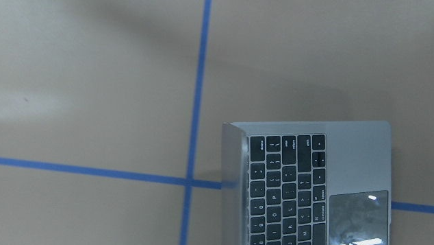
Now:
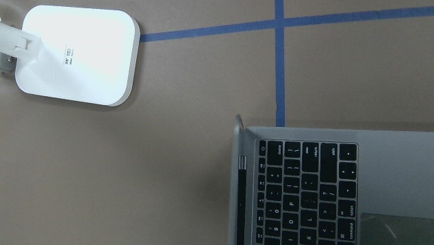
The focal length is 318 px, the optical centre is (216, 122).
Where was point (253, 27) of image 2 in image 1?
out of view
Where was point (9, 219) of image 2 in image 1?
out of view
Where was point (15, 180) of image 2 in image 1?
out of view
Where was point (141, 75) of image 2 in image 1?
out of view
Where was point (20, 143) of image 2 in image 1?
out of view
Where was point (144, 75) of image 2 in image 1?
out of view
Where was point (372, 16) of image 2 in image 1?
out of view
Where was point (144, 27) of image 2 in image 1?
out of view
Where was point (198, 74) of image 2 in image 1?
out of view
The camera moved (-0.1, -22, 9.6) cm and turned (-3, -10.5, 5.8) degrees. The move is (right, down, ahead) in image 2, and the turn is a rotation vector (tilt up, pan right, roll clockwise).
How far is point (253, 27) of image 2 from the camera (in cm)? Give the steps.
In image 1: out of view, so can't triangulate
Depth by eye ≈ 37.2 cm
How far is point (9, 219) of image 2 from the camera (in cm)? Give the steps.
In image 1: out of view, so can't triangulate
Depth by eye ≈ 44.6 cm
